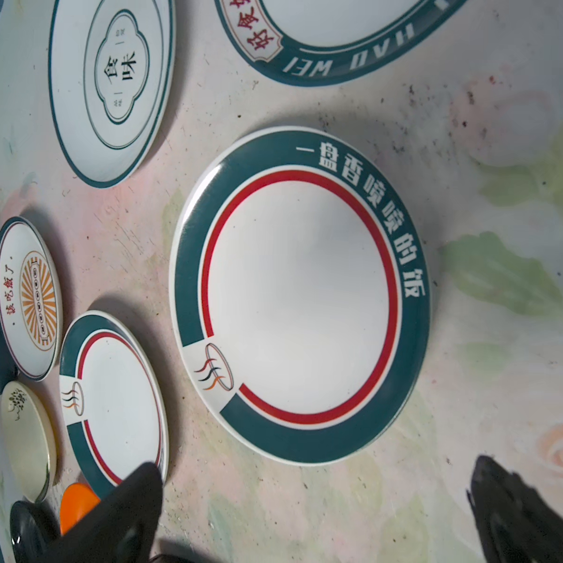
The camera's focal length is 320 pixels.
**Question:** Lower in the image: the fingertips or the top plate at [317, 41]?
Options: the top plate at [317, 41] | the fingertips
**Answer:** the fingertips

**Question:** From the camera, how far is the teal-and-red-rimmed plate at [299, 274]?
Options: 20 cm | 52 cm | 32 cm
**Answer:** 20 cm

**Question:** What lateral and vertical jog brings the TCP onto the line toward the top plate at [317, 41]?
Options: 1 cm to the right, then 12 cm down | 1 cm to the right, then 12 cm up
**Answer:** 1 cm to the right, then 12 cm up

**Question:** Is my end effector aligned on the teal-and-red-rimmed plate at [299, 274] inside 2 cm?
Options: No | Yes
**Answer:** Yes

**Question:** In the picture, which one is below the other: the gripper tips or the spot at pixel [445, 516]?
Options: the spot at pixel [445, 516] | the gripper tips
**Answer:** the spot at pixel [445, 516]

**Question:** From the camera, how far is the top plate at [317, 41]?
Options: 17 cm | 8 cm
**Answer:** 17 cm

